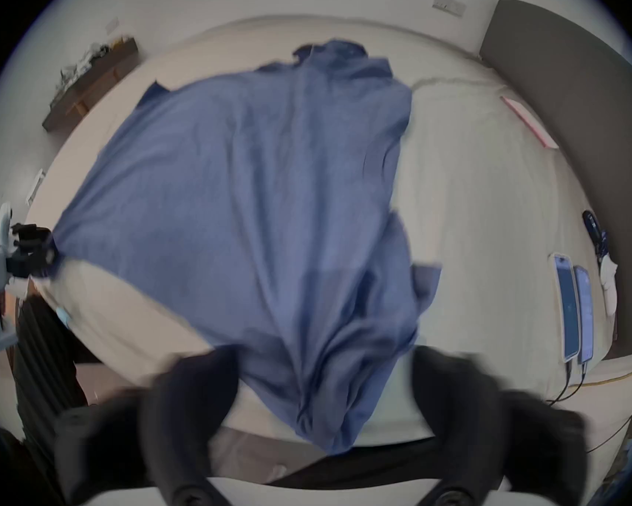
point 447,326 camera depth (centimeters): 15.3
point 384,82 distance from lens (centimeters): 27.6
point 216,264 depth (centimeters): 21.9
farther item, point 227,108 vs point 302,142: point 227,108
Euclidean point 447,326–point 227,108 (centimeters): 45.2
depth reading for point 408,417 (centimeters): 13.0
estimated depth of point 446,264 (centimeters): 17.2
